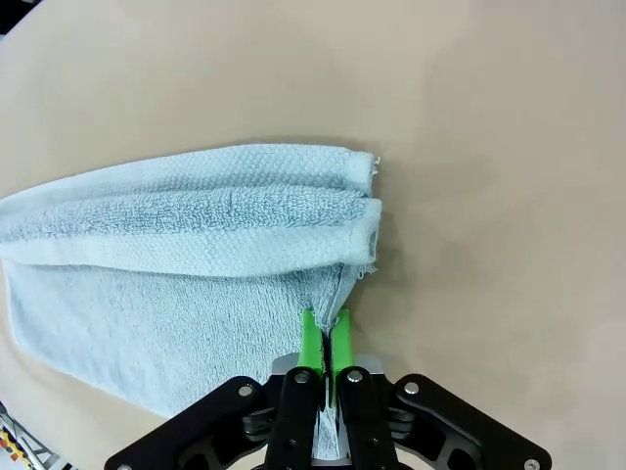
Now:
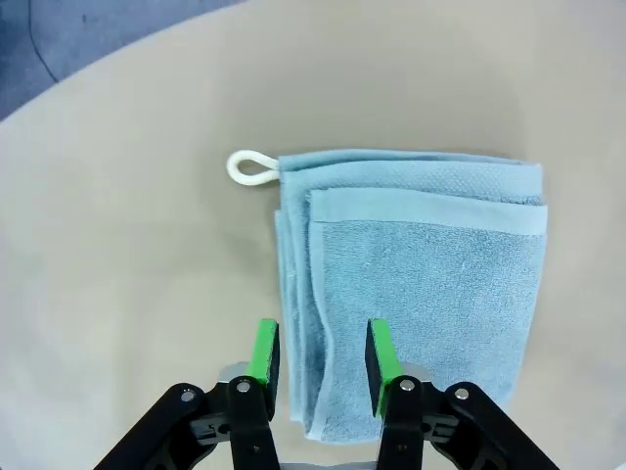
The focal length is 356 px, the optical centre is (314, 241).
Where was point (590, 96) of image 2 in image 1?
[293, 88]
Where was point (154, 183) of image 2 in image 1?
out of view
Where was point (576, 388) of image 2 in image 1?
out of view
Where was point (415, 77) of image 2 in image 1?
[68, 91]
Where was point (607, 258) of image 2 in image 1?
hidden
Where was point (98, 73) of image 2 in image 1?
out of view
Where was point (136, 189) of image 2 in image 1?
out of view
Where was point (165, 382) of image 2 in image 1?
[1, 289]
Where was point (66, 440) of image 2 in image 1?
out of view
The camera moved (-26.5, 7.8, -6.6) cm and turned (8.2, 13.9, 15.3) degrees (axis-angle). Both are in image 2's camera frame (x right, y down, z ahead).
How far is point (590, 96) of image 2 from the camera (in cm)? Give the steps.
Match in image 1: (293, 88)
Lens distortion: too large to triangulate
Estimated depth ≈ 19.6 cm
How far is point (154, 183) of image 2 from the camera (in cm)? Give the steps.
Match in image 1: out of view, so can't triangulate
Estimated depth ≈ 21.2 cm
